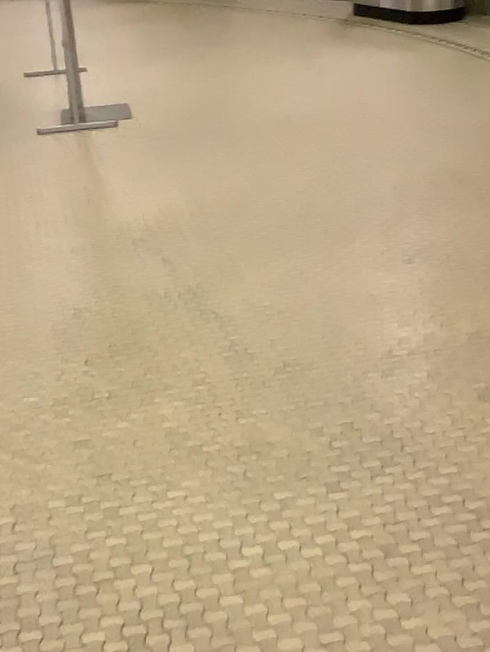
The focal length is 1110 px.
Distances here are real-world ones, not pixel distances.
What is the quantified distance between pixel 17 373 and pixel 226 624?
1383 mm

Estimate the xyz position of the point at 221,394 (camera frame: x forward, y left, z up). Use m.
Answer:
(3.05, 0.06, -0.19)

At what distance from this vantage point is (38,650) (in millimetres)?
2064

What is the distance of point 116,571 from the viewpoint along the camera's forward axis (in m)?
2.29

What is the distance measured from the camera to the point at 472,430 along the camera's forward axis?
109 inches

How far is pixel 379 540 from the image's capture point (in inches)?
92.7

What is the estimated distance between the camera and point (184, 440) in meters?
2.81

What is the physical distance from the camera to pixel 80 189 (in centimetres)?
501

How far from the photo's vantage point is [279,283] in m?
3.80

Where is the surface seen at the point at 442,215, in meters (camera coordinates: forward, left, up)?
(4.37, -0.76, 0.42)

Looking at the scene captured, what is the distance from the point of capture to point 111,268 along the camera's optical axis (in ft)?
13.3

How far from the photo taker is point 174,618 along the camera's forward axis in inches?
84.1

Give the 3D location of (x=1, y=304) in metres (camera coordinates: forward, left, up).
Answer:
(3.79, 0.84, 0.07)
